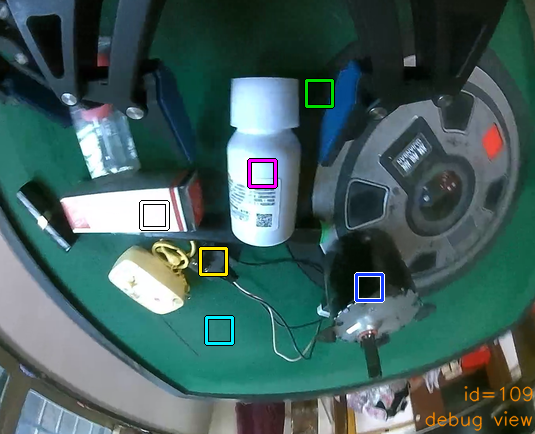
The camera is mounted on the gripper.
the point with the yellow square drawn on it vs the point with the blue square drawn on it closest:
point with the blue square drawn on it
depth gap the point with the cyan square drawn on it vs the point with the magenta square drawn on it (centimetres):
13.4
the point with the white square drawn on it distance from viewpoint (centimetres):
12.2
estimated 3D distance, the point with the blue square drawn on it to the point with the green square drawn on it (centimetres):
10.4
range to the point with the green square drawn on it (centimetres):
11.1
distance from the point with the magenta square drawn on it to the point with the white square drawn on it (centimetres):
6.6
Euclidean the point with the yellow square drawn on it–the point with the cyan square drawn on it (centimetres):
11.6
